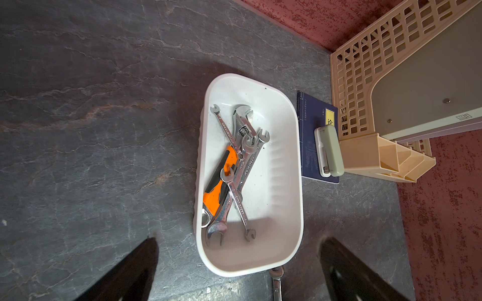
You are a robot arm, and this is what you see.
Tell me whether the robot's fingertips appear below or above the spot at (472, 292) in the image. The robot's fingertips appear above the spot at (472, 292) in the image.
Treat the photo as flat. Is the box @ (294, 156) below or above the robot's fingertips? In the photo, the box @ (294, 156) is above the robot's fingertips.
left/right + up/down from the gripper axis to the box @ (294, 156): You'd move 94 mm to the right and 50 mm down.
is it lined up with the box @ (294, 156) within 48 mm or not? no
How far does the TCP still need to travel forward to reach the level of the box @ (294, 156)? That'd be 186 mm.
